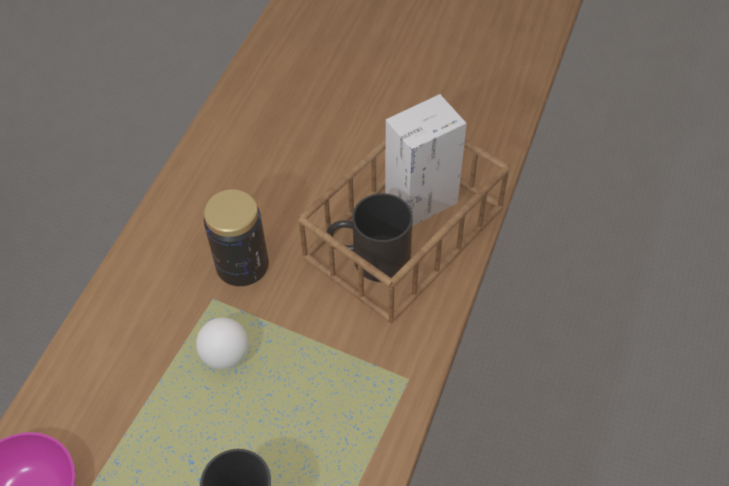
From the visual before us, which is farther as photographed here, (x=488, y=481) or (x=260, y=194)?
(x=488, y=481)

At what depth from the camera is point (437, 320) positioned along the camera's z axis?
124.8 cm

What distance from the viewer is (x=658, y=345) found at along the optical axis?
2129 millimetres

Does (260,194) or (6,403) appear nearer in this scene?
(260,194)

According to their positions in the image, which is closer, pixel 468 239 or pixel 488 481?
pixel 468 239

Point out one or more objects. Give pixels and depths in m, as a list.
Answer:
- mug (380, 225): 1.305 m
- ball (222, 343): 1.161 m

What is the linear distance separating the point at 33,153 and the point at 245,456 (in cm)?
169.2

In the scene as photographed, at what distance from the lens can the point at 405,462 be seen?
1.134 metres

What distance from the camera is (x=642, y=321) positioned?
2.165 metres

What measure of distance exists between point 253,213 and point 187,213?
205mm

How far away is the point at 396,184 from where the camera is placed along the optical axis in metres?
1.299

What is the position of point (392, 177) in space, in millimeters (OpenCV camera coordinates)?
(40, -92, 1296)

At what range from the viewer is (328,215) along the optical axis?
4.204 feet

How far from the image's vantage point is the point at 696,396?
205.5 centimetres

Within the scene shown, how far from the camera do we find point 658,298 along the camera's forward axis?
86.60 inches

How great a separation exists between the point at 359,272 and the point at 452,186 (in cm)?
20.8

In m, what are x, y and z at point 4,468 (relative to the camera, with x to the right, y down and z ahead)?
(-0.434, 0.272, 1.120)

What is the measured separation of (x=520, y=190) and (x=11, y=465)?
61.68 inches
